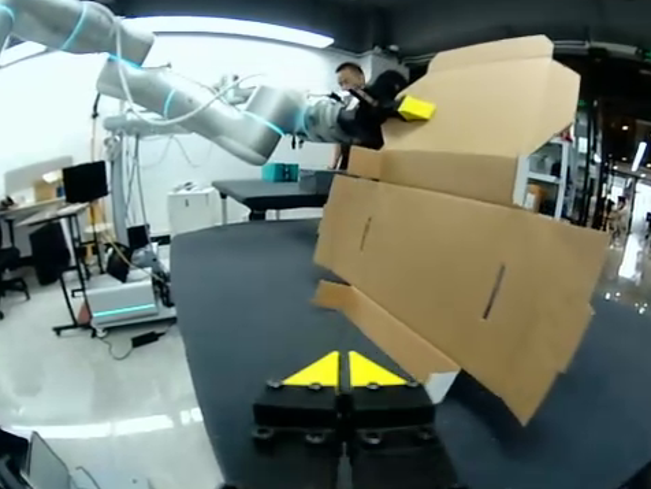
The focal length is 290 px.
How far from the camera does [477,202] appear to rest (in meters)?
0.22

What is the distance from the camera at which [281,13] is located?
2.50m

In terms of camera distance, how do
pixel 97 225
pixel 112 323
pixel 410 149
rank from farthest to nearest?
pixel 97 225, pixel 112 323, pixel 410 149

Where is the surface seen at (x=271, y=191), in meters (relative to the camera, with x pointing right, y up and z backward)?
(-0.308, 0.301, -1.590)

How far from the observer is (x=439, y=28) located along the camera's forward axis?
8.149 ft

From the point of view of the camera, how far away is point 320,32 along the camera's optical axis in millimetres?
2755

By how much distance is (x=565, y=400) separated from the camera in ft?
0.58

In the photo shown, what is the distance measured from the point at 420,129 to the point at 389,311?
213 millimetres

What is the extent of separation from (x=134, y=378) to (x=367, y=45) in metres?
4.26

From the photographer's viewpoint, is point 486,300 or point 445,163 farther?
point 445,163

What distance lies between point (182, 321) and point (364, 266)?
0.792ft

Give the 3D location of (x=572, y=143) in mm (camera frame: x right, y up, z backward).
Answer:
(2262, 947, -1785)

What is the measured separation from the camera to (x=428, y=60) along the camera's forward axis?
3270 millimetres

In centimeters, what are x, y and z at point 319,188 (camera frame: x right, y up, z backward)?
(-3.4, 29.9, -151.3)

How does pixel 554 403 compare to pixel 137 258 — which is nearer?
pixel 554 403

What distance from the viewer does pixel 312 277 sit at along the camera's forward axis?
47.9 cm

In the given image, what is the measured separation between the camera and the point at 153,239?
9.068 feet

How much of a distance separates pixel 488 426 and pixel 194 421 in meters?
1.13

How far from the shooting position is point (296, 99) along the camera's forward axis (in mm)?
518

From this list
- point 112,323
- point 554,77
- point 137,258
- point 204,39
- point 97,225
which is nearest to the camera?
point 554,77

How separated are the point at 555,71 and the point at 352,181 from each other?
300 mm

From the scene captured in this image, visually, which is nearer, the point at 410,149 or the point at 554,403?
the point at 554,403

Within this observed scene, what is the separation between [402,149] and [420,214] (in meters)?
0.09
